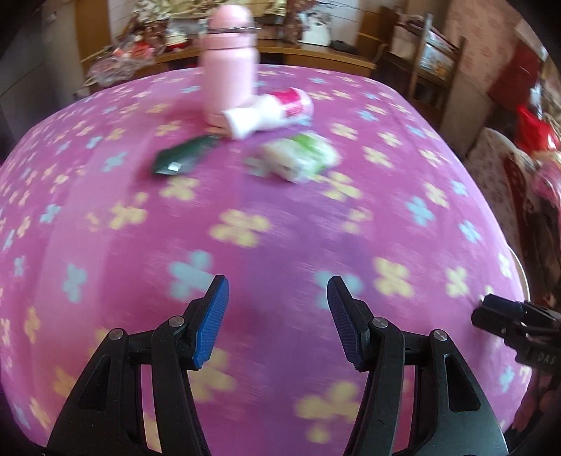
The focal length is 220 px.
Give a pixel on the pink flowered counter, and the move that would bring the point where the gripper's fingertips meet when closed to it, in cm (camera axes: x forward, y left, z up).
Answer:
[281,218], offset (5.5, -0.3, 4.5)

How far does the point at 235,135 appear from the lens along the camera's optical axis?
0.744ft

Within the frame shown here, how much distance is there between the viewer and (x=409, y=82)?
86.4 cm

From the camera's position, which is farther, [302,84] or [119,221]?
[302,84]

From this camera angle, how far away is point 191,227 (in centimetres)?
17.3

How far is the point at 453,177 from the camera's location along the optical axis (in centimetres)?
26.3

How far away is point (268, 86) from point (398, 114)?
0.278 meters

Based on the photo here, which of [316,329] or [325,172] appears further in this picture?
[325,172]

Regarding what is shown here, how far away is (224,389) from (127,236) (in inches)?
5.94

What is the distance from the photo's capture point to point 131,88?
380 mm

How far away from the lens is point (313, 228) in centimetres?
18.2

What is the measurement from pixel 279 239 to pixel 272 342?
8.0 cm

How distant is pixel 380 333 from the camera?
6.8cm

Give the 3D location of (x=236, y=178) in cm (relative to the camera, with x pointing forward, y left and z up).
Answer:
(20.7, 4.1, 5.0)

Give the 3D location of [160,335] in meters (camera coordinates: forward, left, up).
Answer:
(0.064, 0.043, -0.039)

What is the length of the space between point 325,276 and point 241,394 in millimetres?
106

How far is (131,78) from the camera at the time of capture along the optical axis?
30.74 inches

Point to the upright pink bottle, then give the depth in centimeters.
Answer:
[230, 63], 18.6 centimeters
